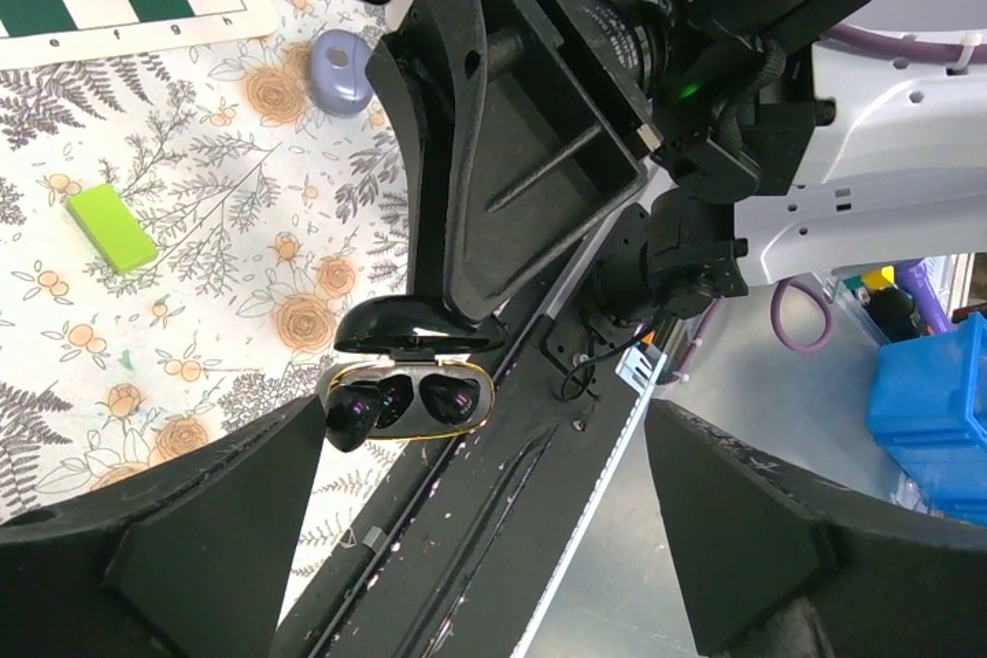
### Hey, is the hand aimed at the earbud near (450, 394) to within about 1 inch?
Yes

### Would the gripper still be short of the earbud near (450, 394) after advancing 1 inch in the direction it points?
No

